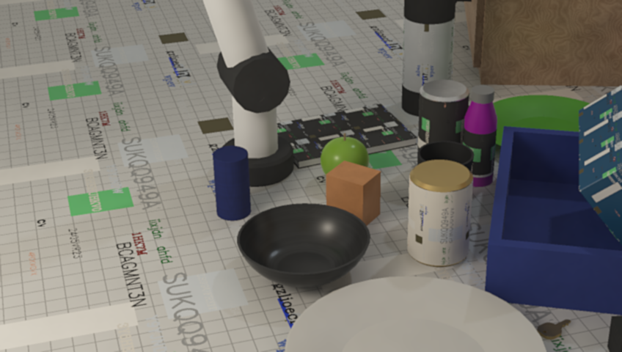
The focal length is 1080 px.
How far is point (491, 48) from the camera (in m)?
1.717
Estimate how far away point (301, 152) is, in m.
1.525
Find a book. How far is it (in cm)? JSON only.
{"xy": [350, 122], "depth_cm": 160.9}
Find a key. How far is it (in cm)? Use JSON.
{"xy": [551, 329], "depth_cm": 117.0}
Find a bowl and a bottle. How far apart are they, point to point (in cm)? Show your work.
Bowl: at (304, 243), depth ≈ 132.4 cm
Bottle: at (481, 133), depth ≈ 141.6 cm
Difference across the image ≈ 27.0 cm
Depth difference = 141.6 − 132.4 = 9.2 cm
Straight-line distance = √(difference across the image² + depth difference²) = √(27.0² + 9.2²) = 28.5 cm
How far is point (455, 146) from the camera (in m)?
1.374
